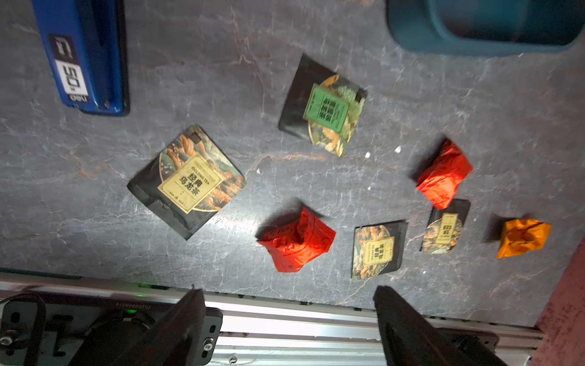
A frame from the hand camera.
does the red sachet at [297, 242] fall within 80 mm of gripper tips
No
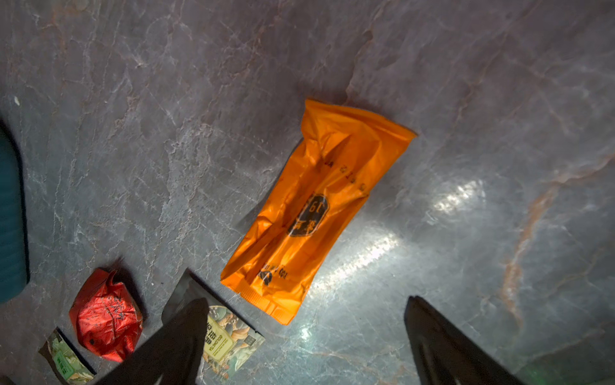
does the orange tea bag at [353, 143] fall within 130 mm of gripper tips
Yes
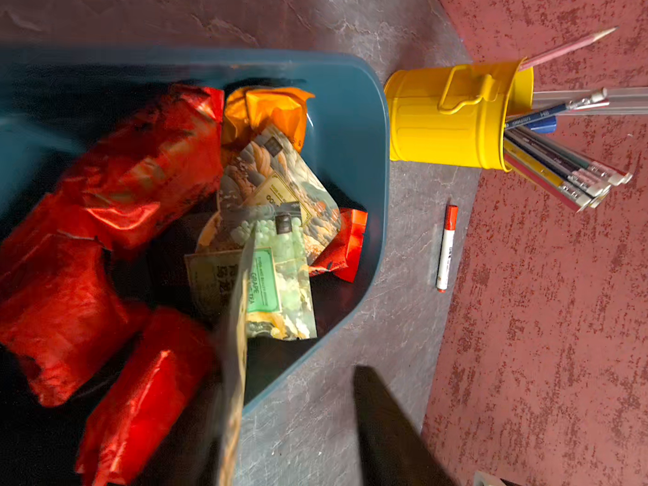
does the yellow pencil cup at [453, 107] fall within 350 mm of gripper tips
Yes
